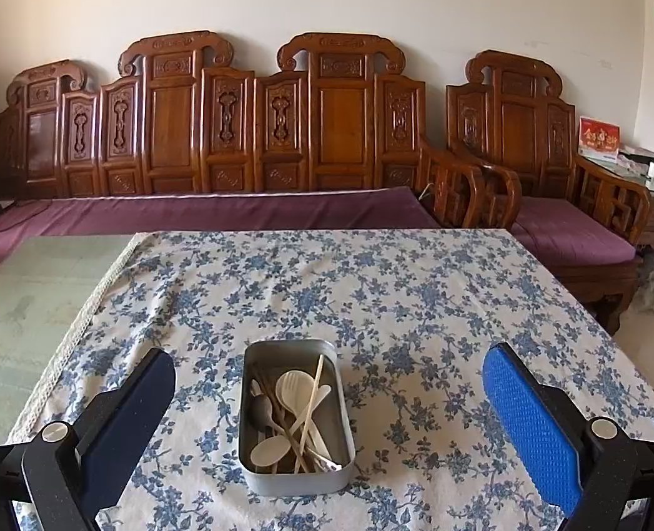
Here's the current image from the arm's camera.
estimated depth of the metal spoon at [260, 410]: 45.6 centimeters
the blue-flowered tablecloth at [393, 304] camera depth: 68.7 centimeters
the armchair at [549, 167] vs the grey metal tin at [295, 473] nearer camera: the grey metal tin
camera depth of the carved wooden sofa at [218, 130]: 144.8 centimeters
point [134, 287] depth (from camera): 69.6 centimeters
